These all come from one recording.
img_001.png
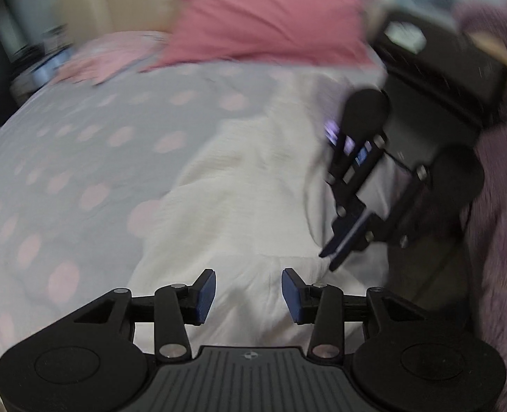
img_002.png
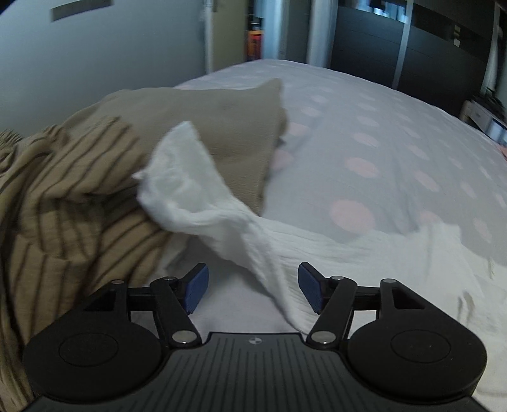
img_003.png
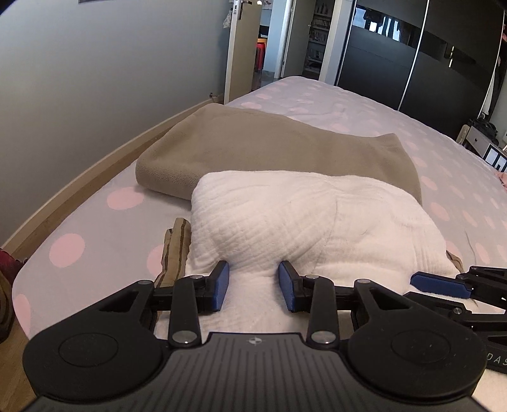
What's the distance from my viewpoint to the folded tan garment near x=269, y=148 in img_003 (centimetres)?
41.1 cm
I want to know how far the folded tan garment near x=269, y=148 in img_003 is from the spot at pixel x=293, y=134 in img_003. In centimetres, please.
7.9 cm
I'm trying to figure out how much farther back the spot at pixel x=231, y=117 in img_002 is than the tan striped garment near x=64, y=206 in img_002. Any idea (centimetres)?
24.7 cm
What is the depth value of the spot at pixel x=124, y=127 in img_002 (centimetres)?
13.8 cm
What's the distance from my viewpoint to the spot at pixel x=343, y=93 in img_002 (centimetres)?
77.5 cm
